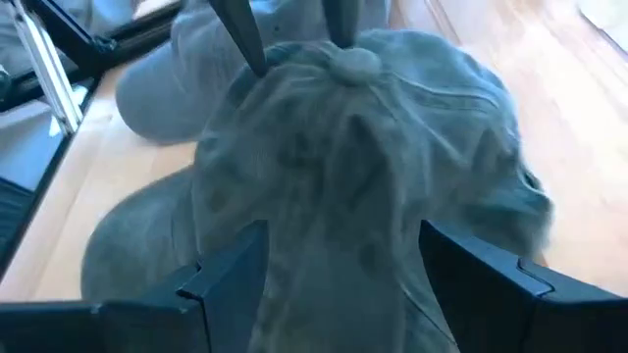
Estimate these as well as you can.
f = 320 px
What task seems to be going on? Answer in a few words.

Picking up or arranging caps

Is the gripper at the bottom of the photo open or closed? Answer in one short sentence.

The gripper is open.

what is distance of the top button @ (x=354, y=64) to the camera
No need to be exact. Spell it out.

One hundred forty-one millimetres.

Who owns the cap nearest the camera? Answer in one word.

Unknown

